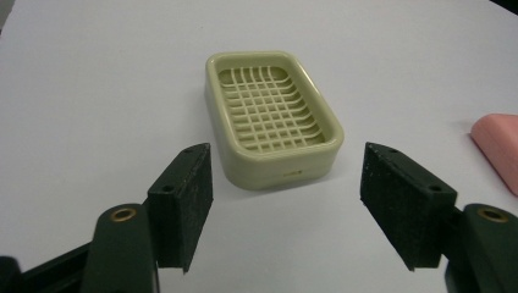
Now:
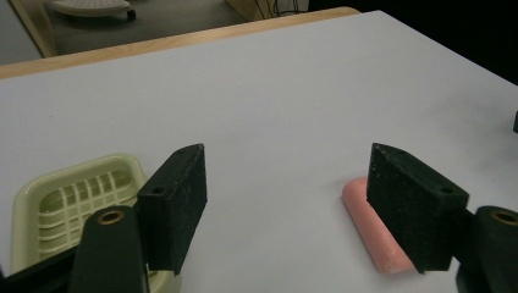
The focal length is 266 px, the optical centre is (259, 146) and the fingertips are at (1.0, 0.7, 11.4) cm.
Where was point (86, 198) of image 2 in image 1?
[250, 81]
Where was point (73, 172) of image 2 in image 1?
[243, 57]
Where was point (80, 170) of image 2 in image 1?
[248, 56]
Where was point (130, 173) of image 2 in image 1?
[288, 70]
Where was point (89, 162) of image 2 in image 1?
[257, 53]
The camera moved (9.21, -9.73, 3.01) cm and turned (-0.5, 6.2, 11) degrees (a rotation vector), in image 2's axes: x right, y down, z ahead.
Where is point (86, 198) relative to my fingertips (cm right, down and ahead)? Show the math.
In image 1: (250, 81)
Lens distortion: small
With the camera's turn undone = (250, 81) rotated by (0.5, -6.2, -11) degrees = (208, 83)
Disparity in x = 208 - 86 = 122 px
Pixels from centre = 208 - 259 = -51 px
Depth = (focal length * move right - pixels from centre * move ahead) / disparity = (266 * 9.21 - (-51) * 3.01) / 122 = (2449.86 - (-153.51)) / 122 = 2603.37 / 122 = 21.3 cm
Right of the camera ≈ -14.0 cm
Down from the camera ≈ 4.2 cm
Offset = (right, down, depth) - fingertips = (-14.0, 4.2, 21.3) - (1.0, 0.7, 11.4) = (-15.0, 3.5, 9.9) cm
Between the fingers? no
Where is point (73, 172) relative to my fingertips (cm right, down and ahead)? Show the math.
In image 1: (243, 57)
Lens distortion: small
With the camera's turn undone = (243, 57) rotated by (0.5, -6.2, -11) degrees = (197, 61)
Disparity in x = 197 - 73 = 124 px
Pixels from centre = 197 - 259 = -62 px
Depth = (focal length * move right - pixels from centre * move ahead) / disparity = (266 * 9.21 - (-62) * 3.01) / 124 = (2449.86 - (-186.62)) / 124 = 2636.48 / 124 = 21.3 cm
Right of the camera = (x - centre x) * depth / focal length = (73 - 259) * 21.3 / 266 = -14.9 cm
Down from the camera = (y - centre y) * depth / focal length = (172 - 146) * 21.3 / 266 = 2.1 cm
Offset = (right, down, depth) - fingertips = (-14.9, 2.1, 21.3) - (1.0, 0.7, 11.4) = (-15.9, 1.4, 9.9) cm
Between the fingers? no
